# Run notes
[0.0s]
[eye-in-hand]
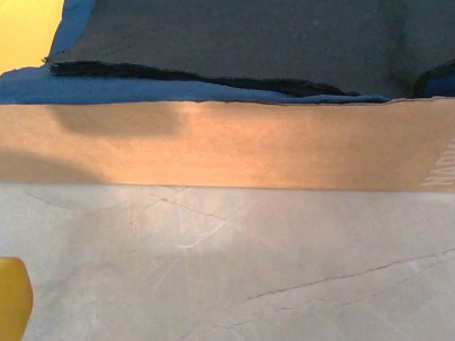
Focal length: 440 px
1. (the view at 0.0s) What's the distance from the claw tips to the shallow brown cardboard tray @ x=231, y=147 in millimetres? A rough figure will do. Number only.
57
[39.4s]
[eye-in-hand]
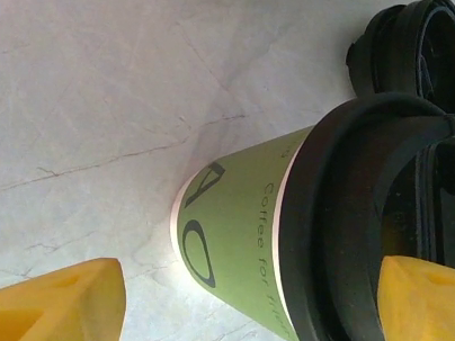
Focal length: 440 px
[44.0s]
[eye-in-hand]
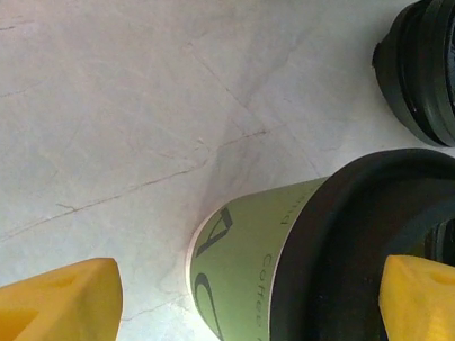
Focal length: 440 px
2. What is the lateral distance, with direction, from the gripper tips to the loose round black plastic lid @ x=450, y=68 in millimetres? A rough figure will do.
103 to the right
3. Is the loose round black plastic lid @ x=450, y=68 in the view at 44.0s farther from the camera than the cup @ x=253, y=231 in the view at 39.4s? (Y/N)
Y
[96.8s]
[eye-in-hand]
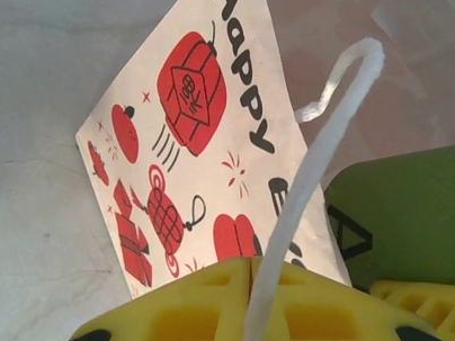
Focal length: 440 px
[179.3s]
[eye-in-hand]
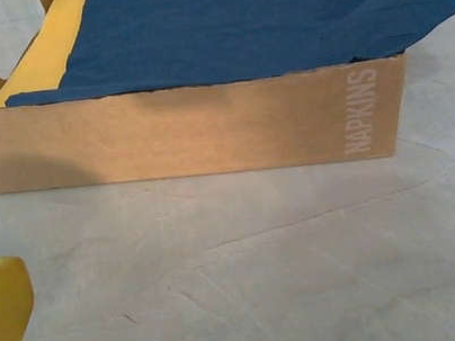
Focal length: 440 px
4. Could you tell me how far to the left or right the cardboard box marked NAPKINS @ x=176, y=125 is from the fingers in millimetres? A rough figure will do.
31 to the left
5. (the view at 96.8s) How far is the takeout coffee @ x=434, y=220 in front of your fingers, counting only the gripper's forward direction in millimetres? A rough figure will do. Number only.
37
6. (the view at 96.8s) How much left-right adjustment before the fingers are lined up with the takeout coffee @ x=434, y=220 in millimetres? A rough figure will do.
56 to the right
